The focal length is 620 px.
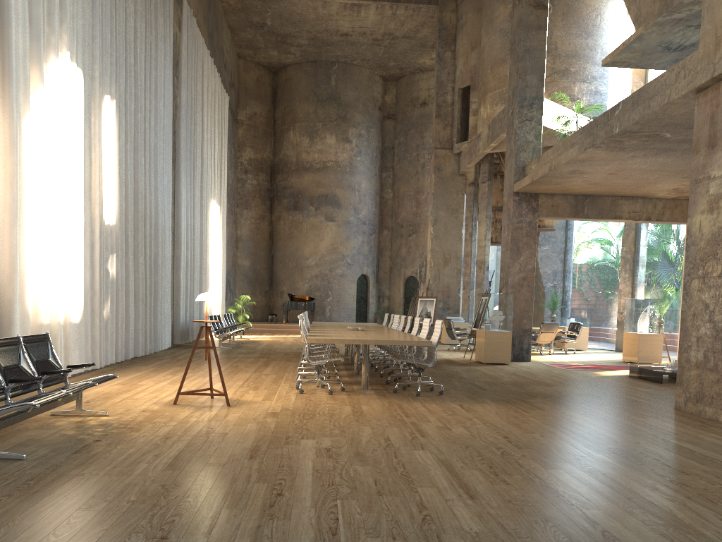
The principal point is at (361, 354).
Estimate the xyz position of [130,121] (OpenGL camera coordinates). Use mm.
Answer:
(-4180, 4229, -11216)

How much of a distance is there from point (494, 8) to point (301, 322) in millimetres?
14135

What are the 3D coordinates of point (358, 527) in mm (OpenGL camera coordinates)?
(-13, -926, -3325)

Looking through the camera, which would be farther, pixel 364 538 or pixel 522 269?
pixel 522 269

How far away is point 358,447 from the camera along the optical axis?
17.1 ft

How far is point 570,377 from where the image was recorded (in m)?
11.3

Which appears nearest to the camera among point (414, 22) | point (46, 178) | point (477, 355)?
point (46, 178)

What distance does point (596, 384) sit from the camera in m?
10.2

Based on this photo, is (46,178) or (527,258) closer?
(46,178)

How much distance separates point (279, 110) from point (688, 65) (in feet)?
73.9

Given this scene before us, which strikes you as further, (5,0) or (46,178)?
(46,178)

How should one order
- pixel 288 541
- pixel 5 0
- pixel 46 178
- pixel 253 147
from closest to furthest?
pixel 288 541
pixel 5 0
pixel 46 178
pixel 253 147

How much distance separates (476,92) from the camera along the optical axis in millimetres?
19857

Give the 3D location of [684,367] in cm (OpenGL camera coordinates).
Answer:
(398, -15, -763)

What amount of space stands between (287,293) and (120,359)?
14992 mm

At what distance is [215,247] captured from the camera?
20278 mm

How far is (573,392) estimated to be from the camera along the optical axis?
9.13m

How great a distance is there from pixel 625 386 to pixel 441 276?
11534mm

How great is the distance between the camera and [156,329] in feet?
43.4

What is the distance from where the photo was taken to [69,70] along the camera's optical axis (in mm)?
8317

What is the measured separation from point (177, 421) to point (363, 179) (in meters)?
23.1

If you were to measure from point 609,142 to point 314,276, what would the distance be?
18.5 metres

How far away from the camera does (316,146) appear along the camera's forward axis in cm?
2679
